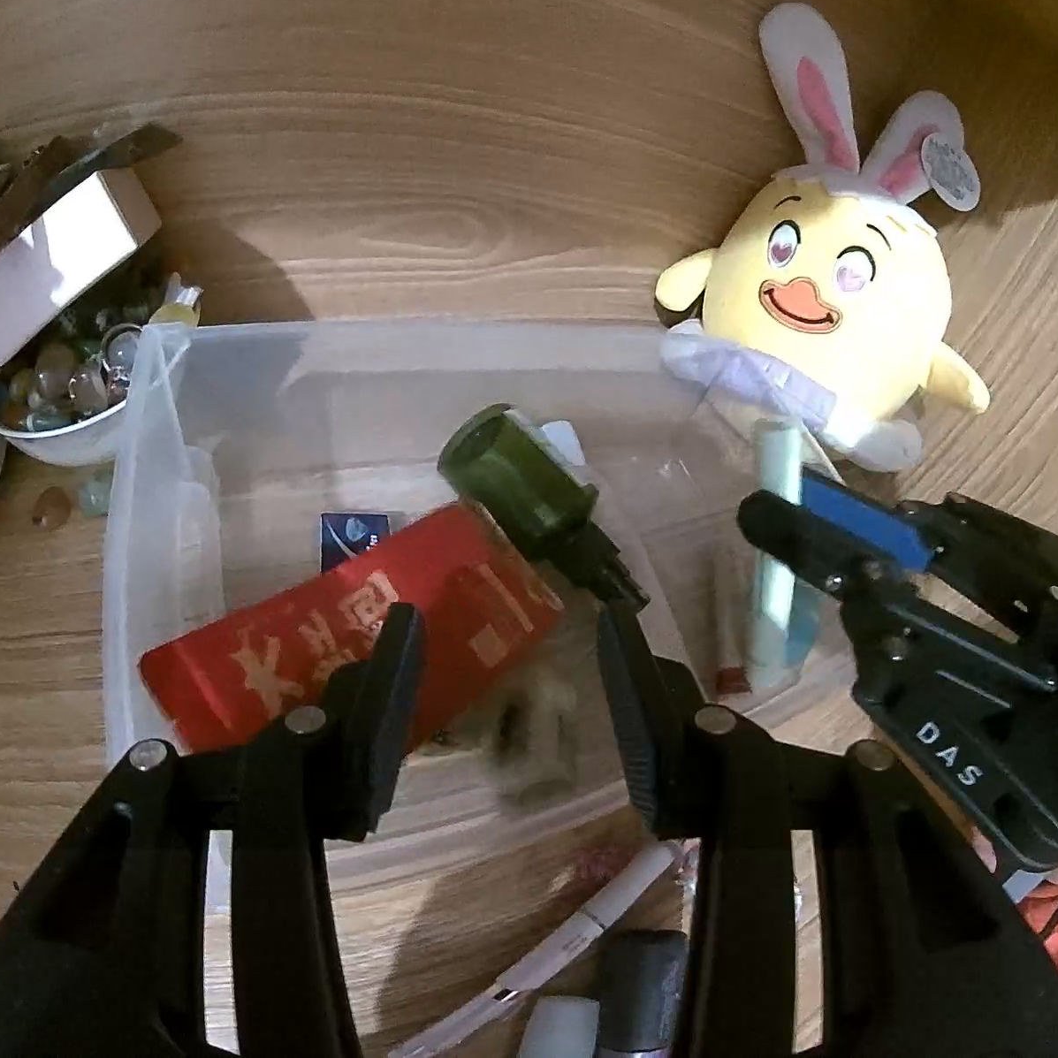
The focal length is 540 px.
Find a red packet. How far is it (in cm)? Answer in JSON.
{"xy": [303, 643], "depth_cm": 12.7}
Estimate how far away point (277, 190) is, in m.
0.207
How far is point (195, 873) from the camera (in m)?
0.051
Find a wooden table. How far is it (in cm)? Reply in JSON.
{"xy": [480, 201], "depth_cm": 25.5}
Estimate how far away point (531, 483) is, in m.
0.195
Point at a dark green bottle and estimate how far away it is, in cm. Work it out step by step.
Pixel: (520, 480)
Endpoints: (462, 426), (646, 598)
Size in the image = √((646 - 462)² + (598 - 426)²) = 252 px
Real size ≈ 9.6 cm
Distance from the camera = focal length × real size / size in the image = 540 × 9.6 / 252 = 20.6 cm
